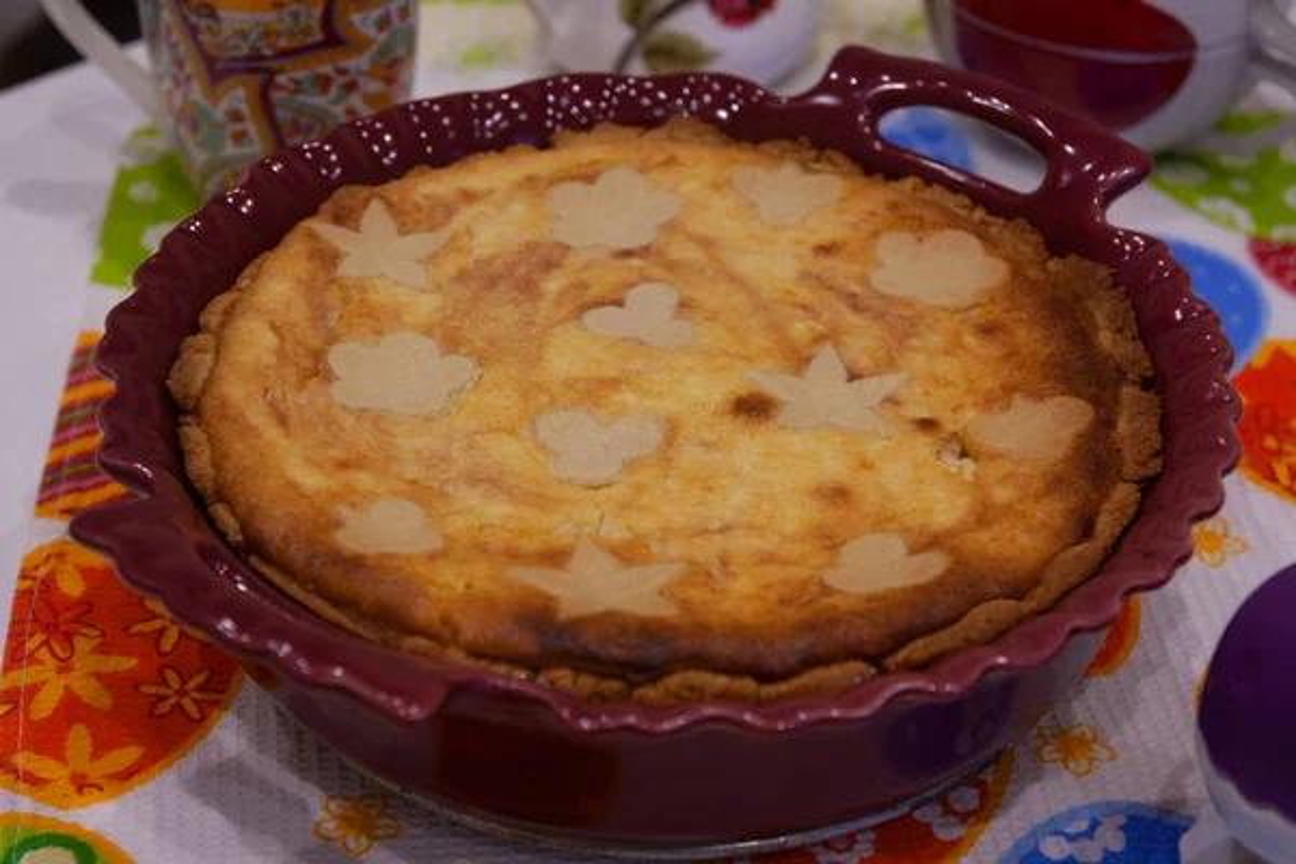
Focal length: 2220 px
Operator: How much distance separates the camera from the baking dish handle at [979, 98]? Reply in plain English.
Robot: Roughly 63.0 cm.
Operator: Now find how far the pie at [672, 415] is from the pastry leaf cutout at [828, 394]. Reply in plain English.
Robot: My estimate is 4.0 cm.
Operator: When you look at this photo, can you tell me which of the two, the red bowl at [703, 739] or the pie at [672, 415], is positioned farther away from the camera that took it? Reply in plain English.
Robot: The pie sits farther back.
